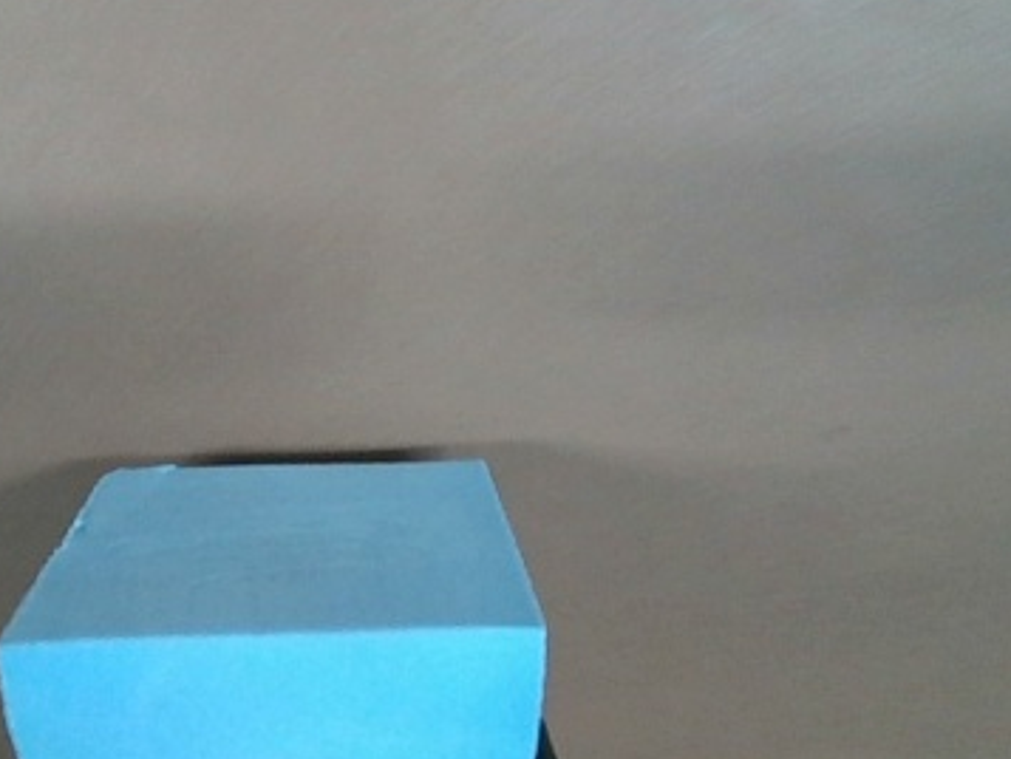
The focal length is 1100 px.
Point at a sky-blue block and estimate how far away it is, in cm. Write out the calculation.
Pixel: (318, 635)
Edges: (1, 640), (542, 635)
Size in pixels = sqrt((542 - 1)^2 + (640 - 635)^2) = 541 px
Actual size: about 6.2 cm
Depth = focal length * actual size / size in pixels = 1100 * 6.2 / 541 = 12.6 cm
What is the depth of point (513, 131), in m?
0.18
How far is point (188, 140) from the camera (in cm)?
18.0
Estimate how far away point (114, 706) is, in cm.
12.6
